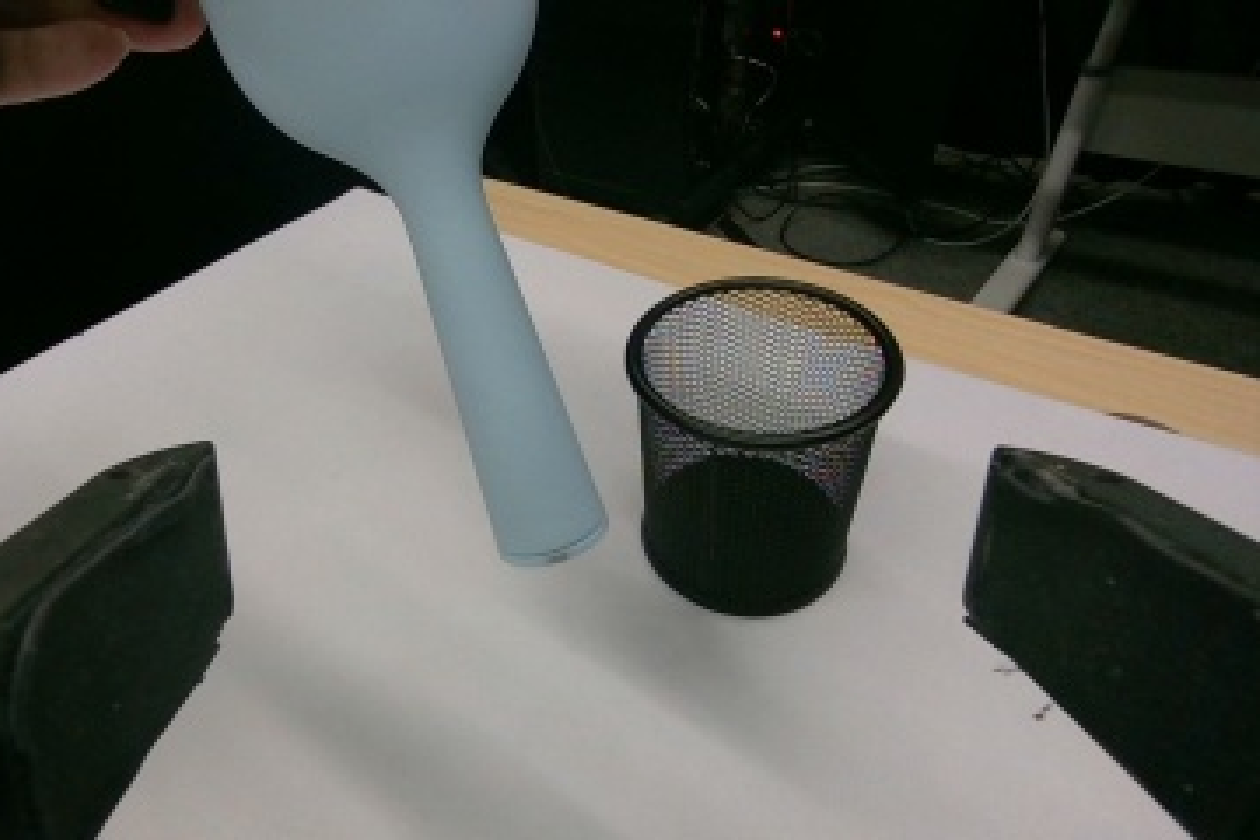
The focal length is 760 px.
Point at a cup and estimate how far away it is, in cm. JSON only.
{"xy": [757, 456], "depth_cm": 23.4}
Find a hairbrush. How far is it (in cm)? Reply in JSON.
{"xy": [488, 351], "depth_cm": 19.0}
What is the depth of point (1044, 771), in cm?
23.9
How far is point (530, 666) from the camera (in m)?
0.29
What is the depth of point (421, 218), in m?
0.18
